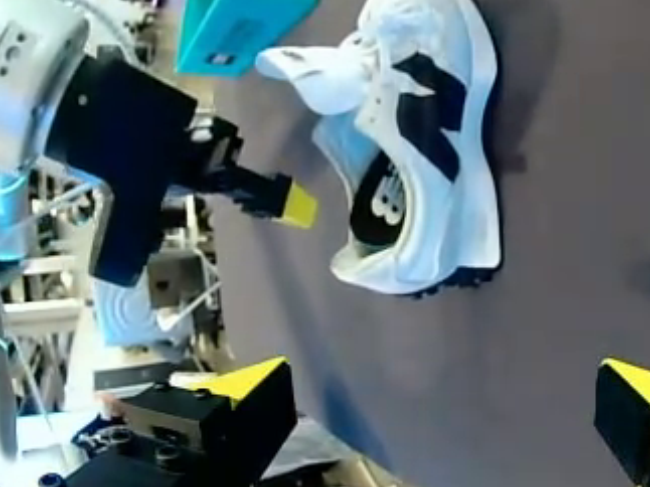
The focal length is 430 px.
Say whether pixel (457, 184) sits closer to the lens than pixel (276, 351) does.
Yes.
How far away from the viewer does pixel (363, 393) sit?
Approximately 52.5 cm.
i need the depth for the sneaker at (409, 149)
Approximately 27.1 cm.
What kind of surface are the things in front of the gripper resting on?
A plain grayish-brown tabletop
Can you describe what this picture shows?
A white and black sneaker lies on a grayish-brown surface near a teal box, with a yellow-tipped robot arm beside it, gripper jaws at the bottom edge and a cluttered room at the left.
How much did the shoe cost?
Can't tell from the photo
